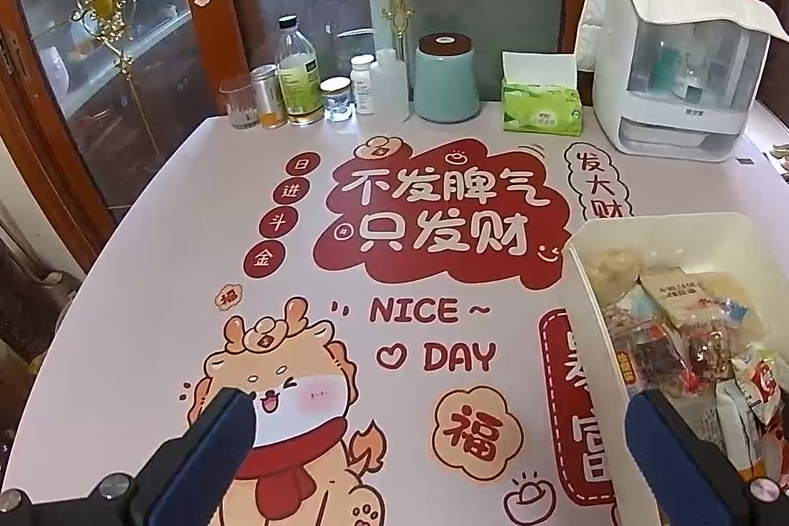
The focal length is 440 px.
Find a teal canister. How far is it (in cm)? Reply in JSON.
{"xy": [447, 79], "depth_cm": 65.6}
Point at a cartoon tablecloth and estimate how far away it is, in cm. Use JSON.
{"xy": [367, 327], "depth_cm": 45.0}
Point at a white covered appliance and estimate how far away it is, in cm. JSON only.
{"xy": [676, 75], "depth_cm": 54.5}
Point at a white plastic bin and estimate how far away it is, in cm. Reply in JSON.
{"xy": [590, 313], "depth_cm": 36.2}
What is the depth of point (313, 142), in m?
0.701
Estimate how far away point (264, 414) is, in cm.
38.4
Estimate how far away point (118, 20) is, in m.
0.659
